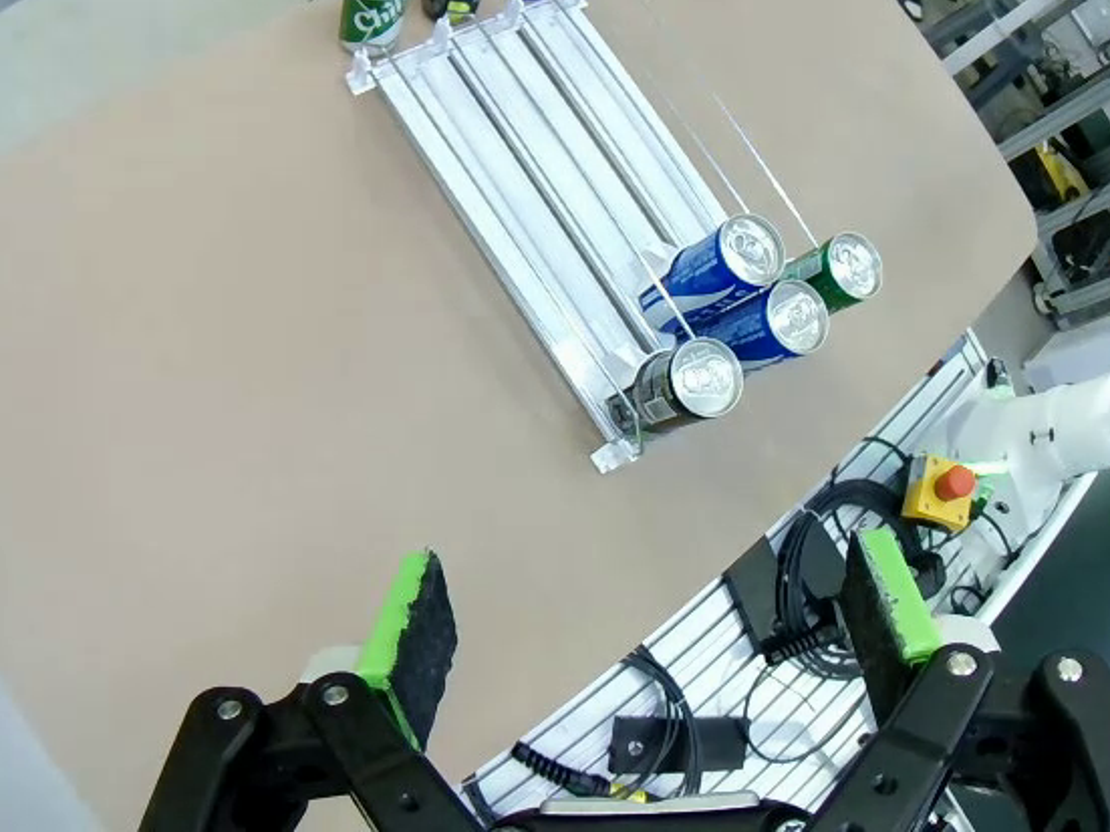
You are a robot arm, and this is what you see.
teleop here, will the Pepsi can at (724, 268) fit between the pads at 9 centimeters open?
yes
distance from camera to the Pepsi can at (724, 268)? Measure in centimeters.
about 47.4 centimeters
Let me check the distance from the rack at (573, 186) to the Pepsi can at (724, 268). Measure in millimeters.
about 179 millimeters
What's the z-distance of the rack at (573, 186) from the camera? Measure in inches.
about 23.4 inches
